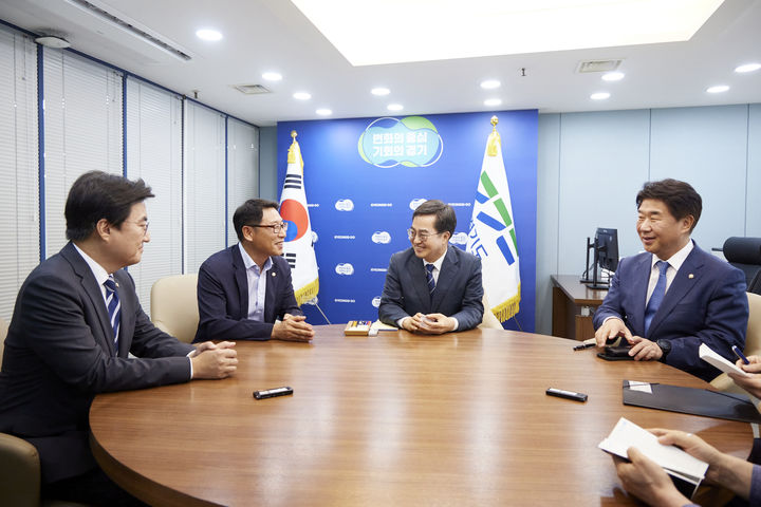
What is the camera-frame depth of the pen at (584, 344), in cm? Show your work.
Opposite edges: (572, 348), (596, 341)
Real span across the line of sight ≈ 11.1 cm
Span in the image = √((596 − 572)² + (348 − 341)²) = 25 px
Focal length ≈ 450 px
Depth = focal length × real span ÷ span in the image = 450 × 11.1 ÷ 25 = 199.8 cm
